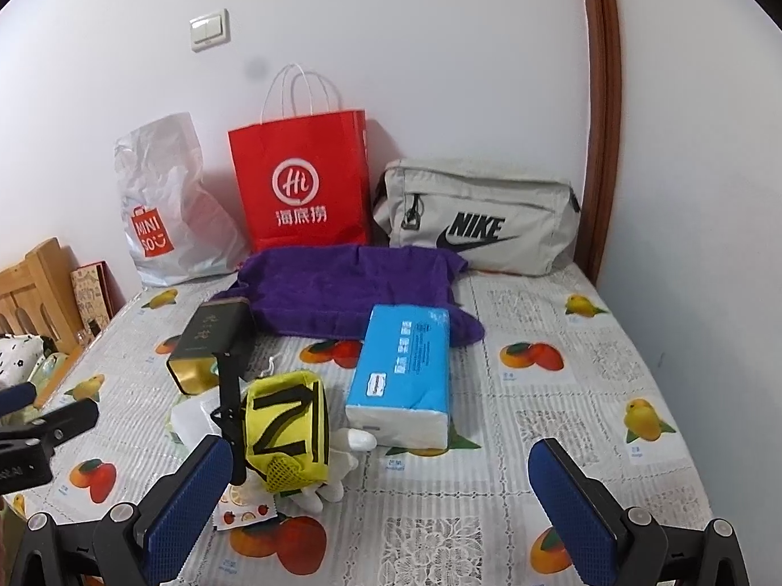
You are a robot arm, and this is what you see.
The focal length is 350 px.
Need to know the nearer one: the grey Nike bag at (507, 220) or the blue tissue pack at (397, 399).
The blue tissue pack is nearer the lens.
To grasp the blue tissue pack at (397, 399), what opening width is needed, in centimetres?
It measures about 8.6 centimetres.
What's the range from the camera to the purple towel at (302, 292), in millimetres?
About 546 millimetres.
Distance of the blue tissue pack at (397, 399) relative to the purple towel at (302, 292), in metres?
It comes to 0.315 metres.
